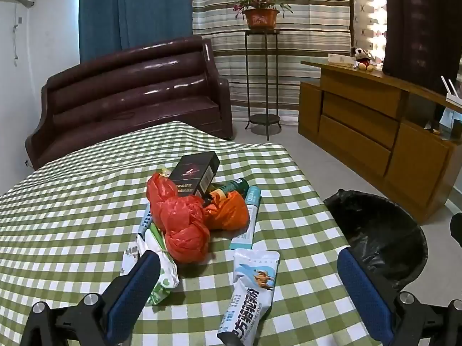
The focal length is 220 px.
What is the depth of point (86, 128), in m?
1.45
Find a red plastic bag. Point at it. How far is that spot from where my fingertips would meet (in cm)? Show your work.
Where the fingertips would meet: at (247, 249), depth ≈ 13.1 cm
Red plastic bag: at (182, 213), depth ≈ 16.8 cm
Ahead = object depth − fingertip depth = 16.8 − 13.1 = 3.7 cm
Right of the fingertips ≈ -5.2 cm
Down from the fingertips ≈ -1.8 cm
Total distance = √(ahead² + right² + down²) = √(3.7² + (-5.2)² + (-1.8)²) = 6.6 cm
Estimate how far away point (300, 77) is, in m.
1.73
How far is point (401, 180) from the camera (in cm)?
95.8
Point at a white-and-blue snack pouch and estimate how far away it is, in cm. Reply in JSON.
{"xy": [254, 266], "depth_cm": 16.7}
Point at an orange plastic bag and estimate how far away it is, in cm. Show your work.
Pixel: (227, 215)
Edges: (226, 197), (226, 229)
Size in pixels = 229 − 197 = 32 px
True size ≈ 3.0 cm
Depth = focal length × true size ÷ size in pixels = 220 × 3.0 ÷ 32 = 20.6 cm
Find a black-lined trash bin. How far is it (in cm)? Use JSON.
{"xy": [381, 232], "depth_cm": 34.8}
